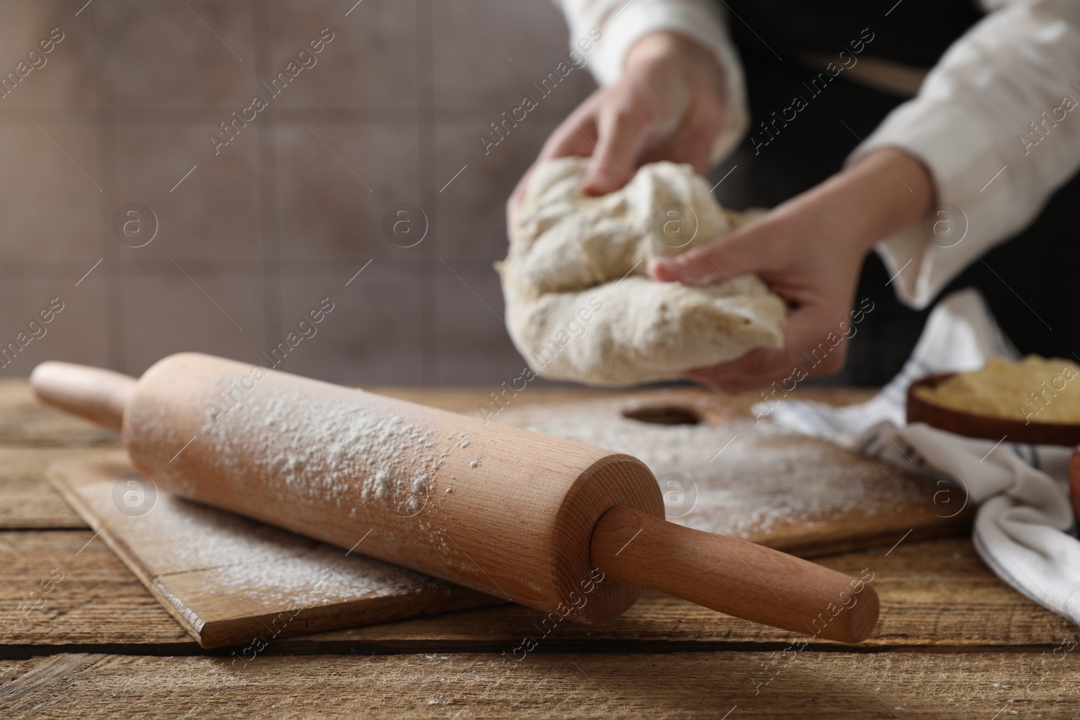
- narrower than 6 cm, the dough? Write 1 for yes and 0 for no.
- 0
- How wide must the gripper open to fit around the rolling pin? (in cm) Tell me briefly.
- 6.7 cm, roughly.
